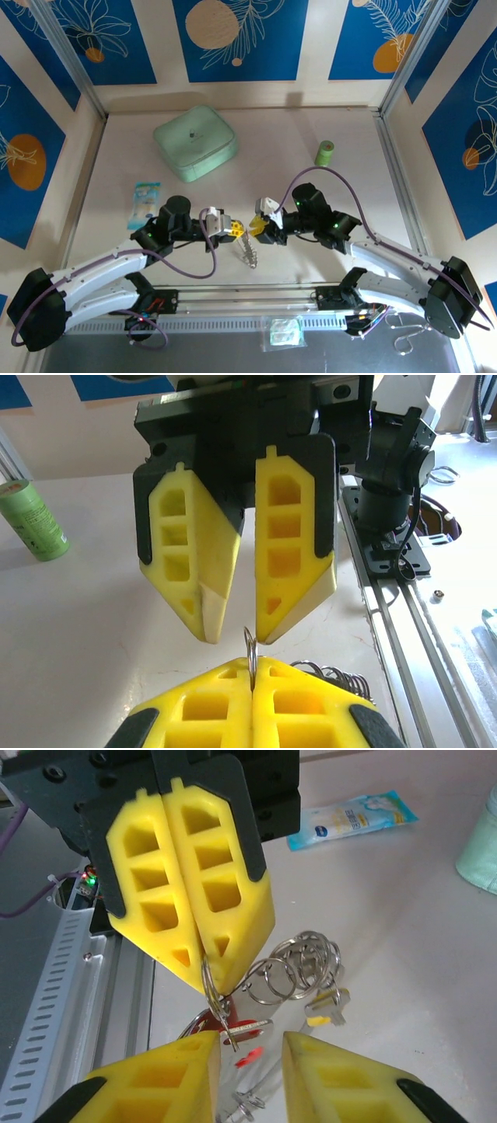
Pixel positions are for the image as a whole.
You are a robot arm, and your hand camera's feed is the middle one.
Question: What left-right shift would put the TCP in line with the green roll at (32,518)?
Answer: Left: 0.291 metres

